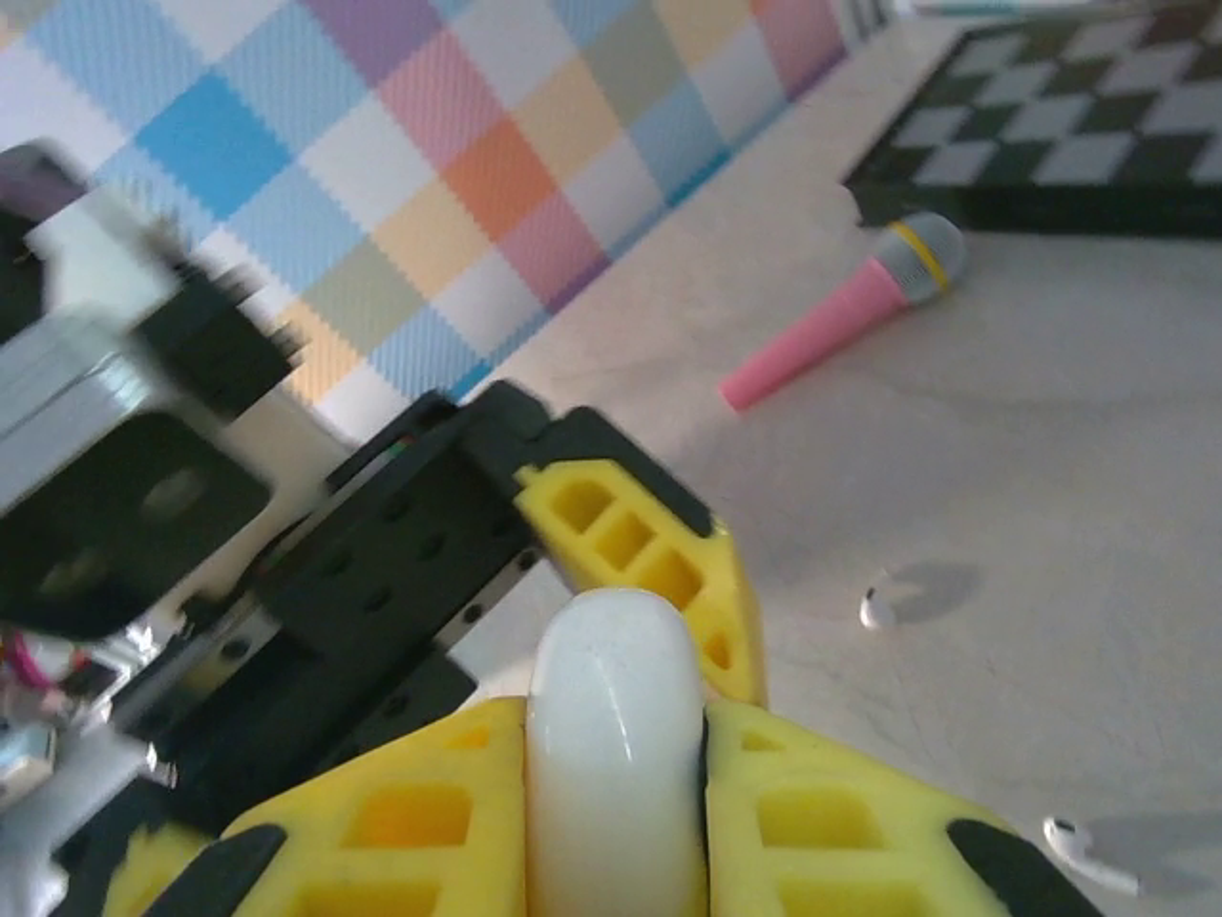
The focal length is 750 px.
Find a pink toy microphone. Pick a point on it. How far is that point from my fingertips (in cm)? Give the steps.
Where the fingertips would meet: pixel (614, 744), depth ≈ 9.3 cm
Pink toy microphone: pixel (919, 258), depth ≈ 45.9 cm
Ahead = object depth - fingertip depth = 45.9 - 9.3 = 36.6 cm
Right of the fingertips ≈ 19.4 cm
Down from the fingertips ≈ -15.9 cm
Distance = sqrt(ahead^2 + right^2 + down^2) = sqrt(36.6^2 + 19.4^2 + (-15.9)^2) = 44.4 cm
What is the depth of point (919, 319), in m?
0.484
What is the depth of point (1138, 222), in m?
0.419
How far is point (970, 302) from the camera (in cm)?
46.9
